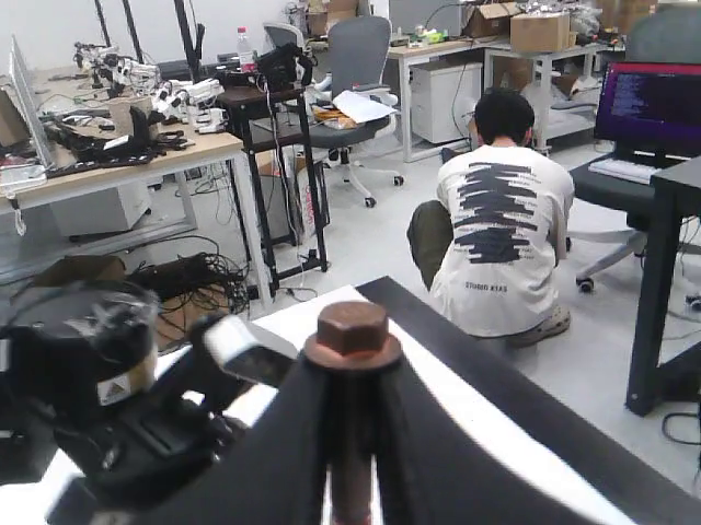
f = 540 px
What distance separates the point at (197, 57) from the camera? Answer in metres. 2.01 m
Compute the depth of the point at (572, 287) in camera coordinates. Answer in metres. 2.13 m
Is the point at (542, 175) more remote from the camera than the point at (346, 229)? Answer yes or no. No
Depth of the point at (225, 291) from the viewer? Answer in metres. 2.06 m
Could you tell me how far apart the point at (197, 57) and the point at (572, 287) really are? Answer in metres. 1.69 m
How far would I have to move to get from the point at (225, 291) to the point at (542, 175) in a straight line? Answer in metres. 1.21 m
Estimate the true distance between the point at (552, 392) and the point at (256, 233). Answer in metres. 1.15 m
